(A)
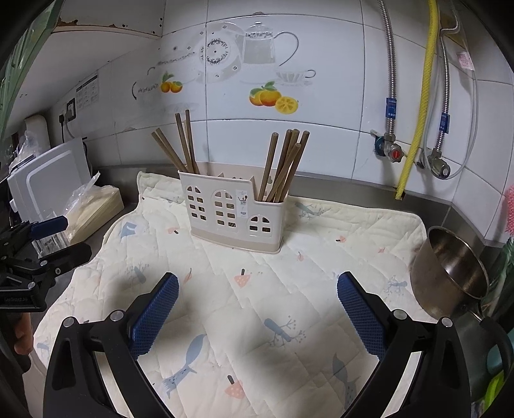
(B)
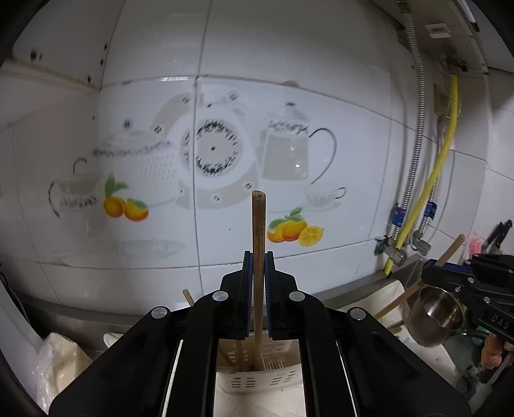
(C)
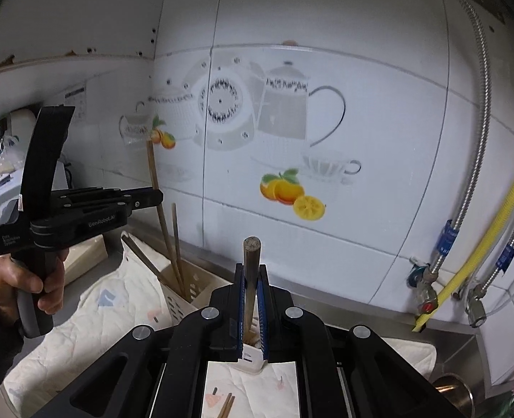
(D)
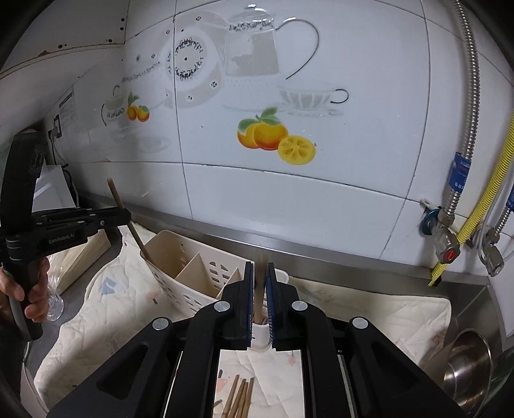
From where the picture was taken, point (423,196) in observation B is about 32.3cm away.
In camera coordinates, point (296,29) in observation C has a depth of 21.0cm.
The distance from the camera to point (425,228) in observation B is 46.7cm.
